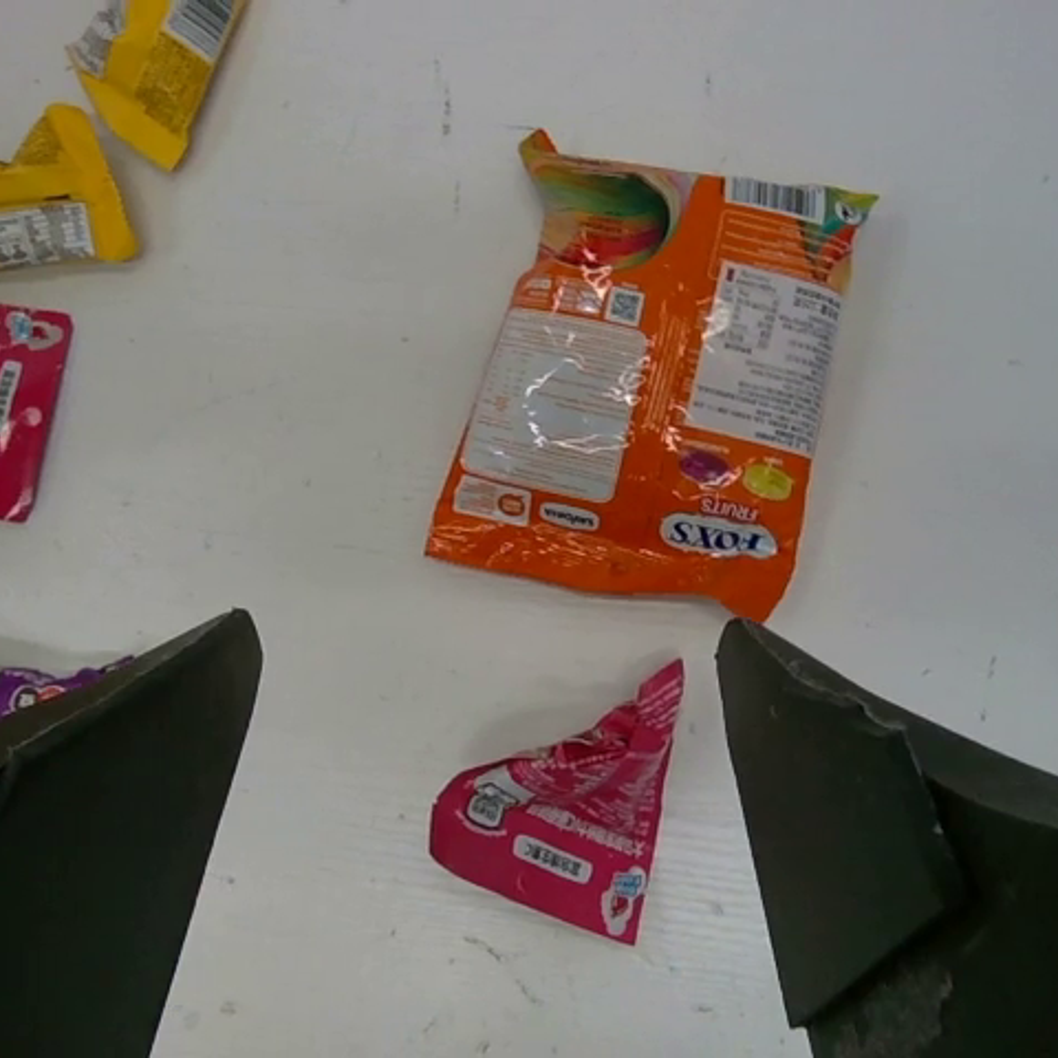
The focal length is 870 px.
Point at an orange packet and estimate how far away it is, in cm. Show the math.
Pixel: (655, 430)
Edges: (602, 591), (693, 176)
Size in pixels = √((693 − 602)² + (591 − 176)²) = 425 px
Actual size ≈ 15.1 cm
Depth = focal length × actual size / size in pixels = 870 × 15.1 / 425 = 30.9 cm
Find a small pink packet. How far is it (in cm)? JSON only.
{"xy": [567, 827], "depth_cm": 30.7}
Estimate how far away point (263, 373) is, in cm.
34.8
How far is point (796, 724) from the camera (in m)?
0.11
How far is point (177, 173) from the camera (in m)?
0.36
